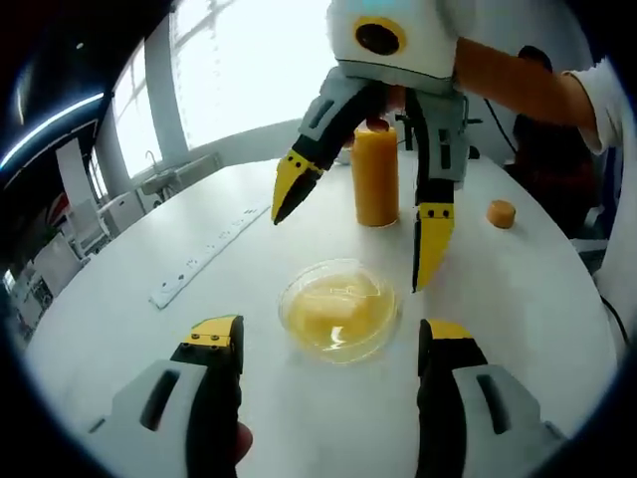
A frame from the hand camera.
the surface at (x=428, y=374) distance from the Petri dish at (x=339, y=309): 12.7 centimeters
the surface at (x=396, y=150) distance from the white power strip at (x=204, y=257): 34.4 centimeters
the surface at (x=355, y=229) distance from the orange bottle at (x=375, y=177): 8.6 centimeters
the surface at (x=235, y=147) distance from the orange cap at (x=502, y=214): 165.9 centimeters
the surface at (x=477, y=213) distance from the surface at (x=158, y=123): 270.2 centimeters
